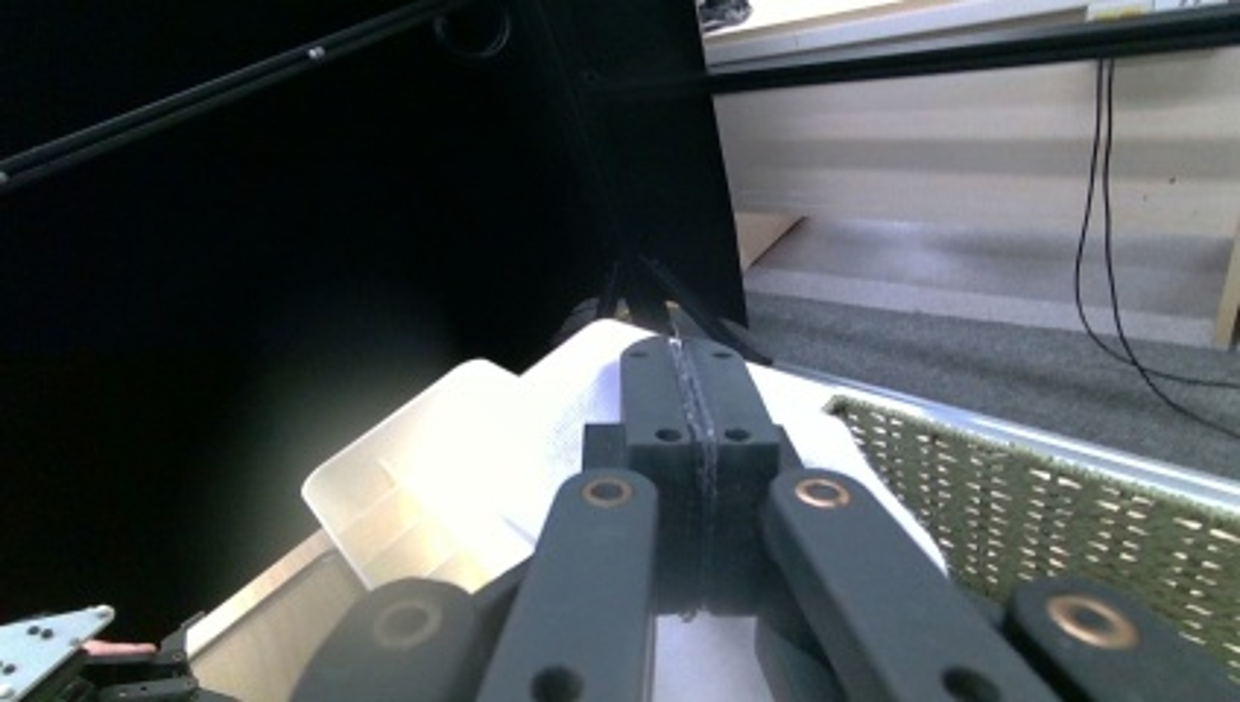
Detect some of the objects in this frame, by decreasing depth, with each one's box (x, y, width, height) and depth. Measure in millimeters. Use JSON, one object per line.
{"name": "black cable", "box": [1073, 58, 167, 331], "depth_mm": 1109}
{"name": "white plastic container", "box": [301, 360, 243, 231], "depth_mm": 539}
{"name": "green woven basket", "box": [828, 395, 412, 287], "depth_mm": 321}

